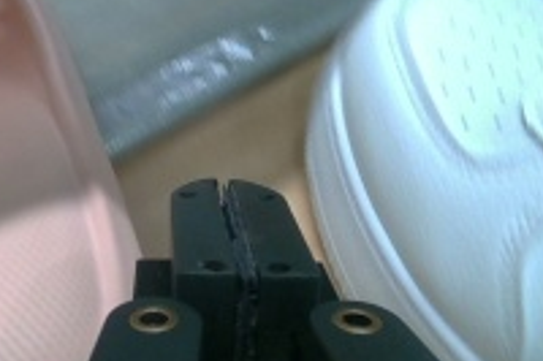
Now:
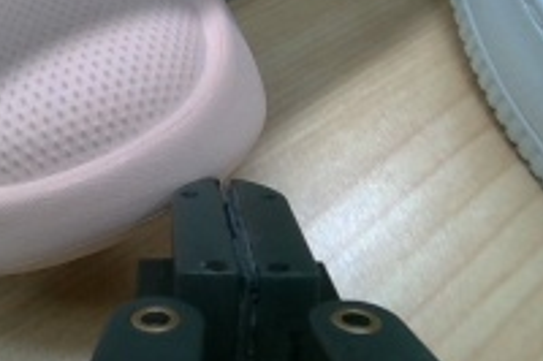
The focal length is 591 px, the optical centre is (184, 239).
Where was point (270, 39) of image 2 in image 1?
[160, 194]
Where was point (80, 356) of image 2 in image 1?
out of view
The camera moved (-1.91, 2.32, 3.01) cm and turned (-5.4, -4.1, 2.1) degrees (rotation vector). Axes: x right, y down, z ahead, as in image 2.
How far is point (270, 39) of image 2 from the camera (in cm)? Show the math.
Same point in image 1: (160, 194)
Lens distortion: small
Without the rotation = (160, 194) rotated by (5.4, 4.1, -2.1) degrees = (200, 138)
Parallax in y = 138 − 39 = 99 px
Pixels from centre = 138 − 239 = -101 px
Depth = (focal length × move down − pixels from centre × move ahead) ÷ parallax = (591 × 2.32 − (-101) × 3.01) ÷ 99 = (1371.12 − (-304.01)) ÷ 99 = 1675.13 ÷ 99 = 16.9 cm
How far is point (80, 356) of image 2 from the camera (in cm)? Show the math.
Same point in image 1: out of view, so can't triangulate
Depth by eye ≈ 12.5 cm
